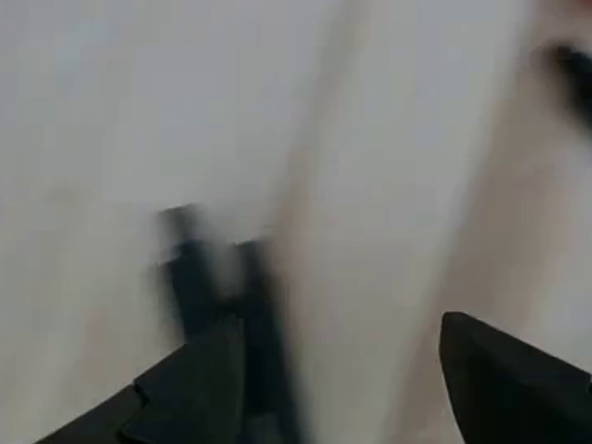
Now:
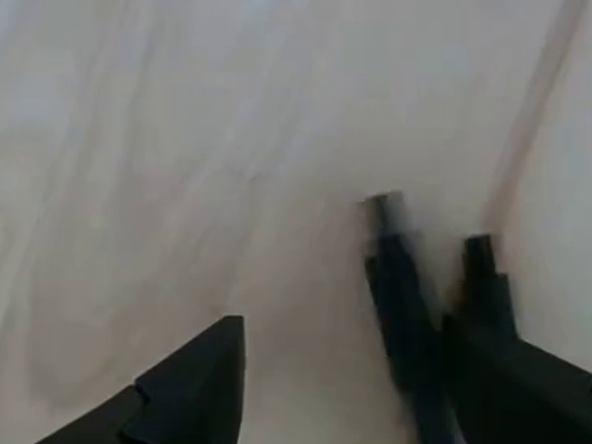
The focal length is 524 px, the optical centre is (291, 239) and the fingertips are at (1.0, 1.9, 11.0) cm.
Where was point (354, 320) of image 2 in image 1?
[156, 316]
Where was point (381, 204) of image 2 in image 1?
[180, 216]
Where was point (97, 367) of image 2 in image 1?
out of view
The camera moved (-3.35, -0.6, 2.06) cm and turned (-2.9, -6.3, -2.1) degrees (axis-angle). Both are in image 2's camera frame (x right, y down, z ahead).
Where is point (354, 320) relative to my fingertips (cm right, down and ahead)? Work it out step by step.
Match in image 1: (156, 316)
Lens distortion: small
With the camera's turn undone = (156, 316) rotated by (2.9, 6.3, 2.1) degrees = (214, 284)
Disparity in x = 214 - 354 = -140 px
Pixels from centre = 214 - 291 = -77 px
Depth = (focal length * move right - pixels from centre * move ahead) / disparity = (524 * (-3.35) - (-77) * 2.06) / (-140) = (-1755.4 - (-158.62)) / (-140) = -1596.78 / (-140) = 11.4 cm
Right of the camera = (x - centre x) * depth / focal length = (354 - 291) * 11.4 / 524 = 1.4 cm
Down from the camera = (y - centre y) * depth / focal length = (320 - 239) * 11.4 / 524 = 1.8 cm
Offset = (right, down, depth) - fingertips = (1.4, 1.8, 11.4) - (1.0, 1.9, 11.0) = (0.4, -0.1, 0.4) cm
Is that point where the fingertips would close? yes
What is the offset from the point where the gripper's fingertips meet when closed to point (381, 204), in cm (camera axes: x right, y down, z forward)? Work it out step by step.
Match in image 1: (180, 216)
Lens distortion: small
With the camera's turn undone = (180, 216) rotated by (2.9, 6.3, 2.1) degrees = (240, 187)
Disparity in x = 240 - 381 = -141 px
Pixels from centre = 240 - 291 = -51 px
Depth = (focal length * move right - pixels from centre * move ahead) / disparity = (524 * (-3.35) - (-51) * 2.06) / (-141) = (-1755.4 - (-105.06)) / (-141) = -1650.34 / (-141) = 11.7 cm
Right of the camera = (x - centre x) * depth / focal length = (381 - 291) * 11.7 / 524 = 2.0 cm
Down from the camera = (y - centre y) * depth / focal length = (204 - 239) * 11.7 / 524 = -0.8 cm
Offset = (right, down, depth) - fingertips = (2.0, -0.8, 11.7) - (1.0, 1.9, 11.0) = (1.0, -2.7, 0.7) cm
Is that point where the fingertips would close? no
